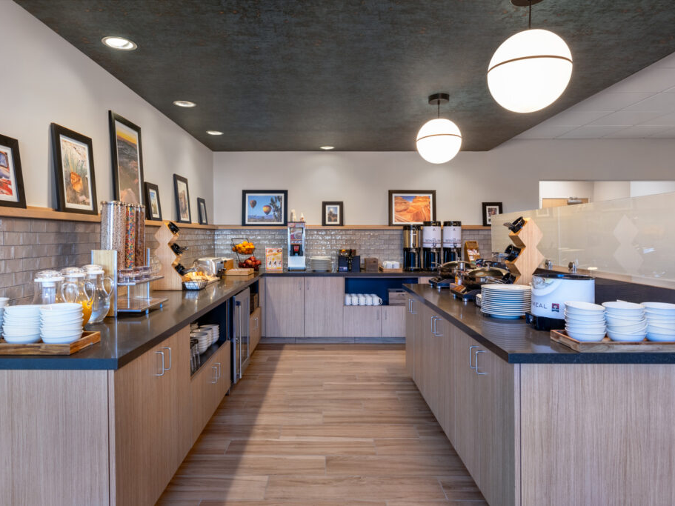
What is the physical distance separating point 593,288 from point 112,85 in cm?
343

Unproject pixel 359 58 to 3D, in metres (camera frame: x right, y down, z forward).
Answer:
(0.15, -1.36, 3.07)

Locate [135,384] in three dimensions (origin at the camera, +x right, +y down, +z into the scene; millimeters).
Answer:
(-820, 536, 1756)

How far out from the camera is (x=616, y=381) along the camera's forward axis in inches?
67.1

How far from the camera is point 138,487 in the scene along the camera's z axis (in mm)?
1758

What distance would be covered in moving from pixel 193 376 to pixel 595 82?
3749 mm

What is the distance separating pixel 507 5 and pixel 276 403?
3.16m

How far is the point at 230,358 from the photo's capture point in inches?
146

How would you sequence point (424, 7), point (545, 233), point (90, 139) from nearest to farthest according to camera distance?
point (424, 7) < point (90, 139) < point (545, 233)

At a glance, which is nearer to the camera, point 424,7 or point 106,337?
point 106,337

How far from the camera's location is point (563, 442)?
1.70 m

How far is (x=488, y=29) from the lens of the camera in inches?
106

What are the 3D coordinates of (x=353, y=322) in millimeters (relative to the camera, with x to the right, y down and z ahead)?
(207, 903, 5693)

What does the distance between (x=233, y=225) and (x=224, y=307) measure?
275cm

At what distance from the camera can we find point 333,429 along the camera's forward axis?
3104 mm

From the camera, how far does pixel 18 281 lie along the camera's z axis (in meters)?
2.21

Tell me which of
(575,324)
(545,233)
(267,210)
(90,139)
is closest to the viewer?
(575,324)

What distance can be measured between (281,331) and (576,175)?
15.2ft

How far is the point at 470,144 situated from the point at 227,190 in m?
3.43

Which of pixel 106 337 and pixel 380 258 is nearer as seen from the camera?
pixel 106 337

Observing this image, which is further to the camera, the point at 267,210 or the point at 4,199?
the point at 267,210

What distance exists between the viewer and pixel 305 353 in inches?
205

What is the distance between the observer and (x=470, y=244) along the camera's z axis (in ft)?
19.8
